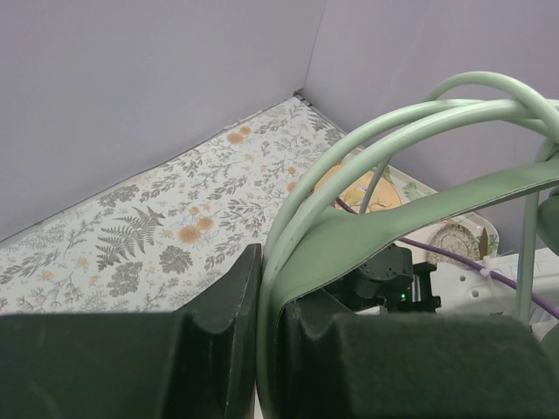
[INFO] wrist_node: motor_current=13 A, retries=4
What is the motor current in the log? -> The motor current is 13 A.
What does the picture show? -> A pale green headband with curved tubes is close to the camera, above a table with a floral cloth and next to a plain light wall.
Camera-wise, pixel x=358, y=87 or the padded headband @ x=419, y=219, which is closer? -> the padded headband @ x=419, y=219
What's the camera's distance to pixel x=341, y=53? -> 0.864 m
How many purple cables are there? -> There is one purple cable.
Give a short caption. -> Pale green headband above a floral tablecloth
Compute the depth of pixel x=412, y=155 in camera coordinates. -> 0.864 m
